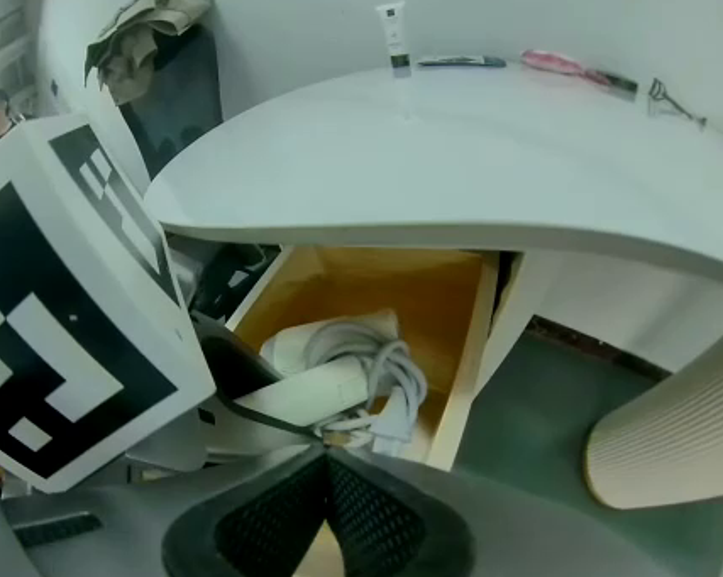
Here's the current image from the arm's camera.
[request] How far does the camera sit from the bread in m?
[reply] Not in view
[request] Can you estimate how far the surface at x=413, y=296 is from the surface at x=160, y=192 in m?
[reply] 0.268
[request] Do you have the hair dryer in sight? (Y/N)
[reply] Y
